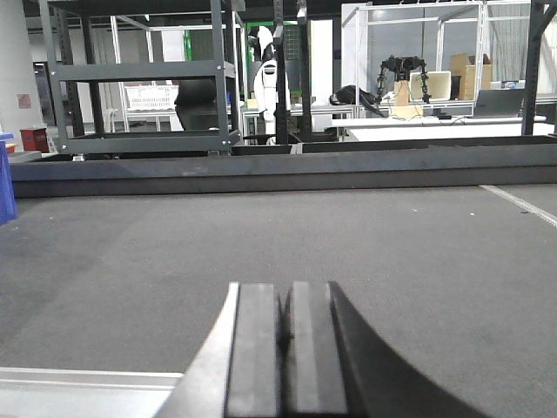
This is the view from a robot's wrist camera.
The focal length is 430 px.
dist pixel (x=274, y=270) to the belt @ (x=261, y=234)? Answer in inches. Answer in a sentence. The distance from pixel (x=274, y=270) to the belt @ (x=261, y=234) is 5.8in.
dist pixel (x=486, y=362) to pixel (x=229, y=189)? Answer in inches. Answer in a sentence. The distance from pixel (x=486, y=362) to pixel (x=229, y=189) is 27.5in.
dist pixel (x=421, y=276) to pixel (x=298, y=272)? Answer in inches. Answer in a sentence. The distance from pixel (x=421, y=276) to pixel (x=298, y=272) is 6.0in.
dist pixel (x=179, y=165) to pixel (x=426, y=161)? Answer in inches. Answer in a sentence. The distance from pixel (x=179, y=165) to pixel (x=426, y=161) is 21.4in.
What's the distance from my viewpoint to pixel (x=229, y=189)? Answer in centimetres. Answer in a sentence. Relative to the camera, pixel (x=229, y=189) sits at a depth of 98.9cm.
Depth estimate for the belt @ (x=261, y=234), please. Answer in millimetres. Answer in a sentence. The belt @ (x=261, y=234) appears at a camera distance of 716mm.
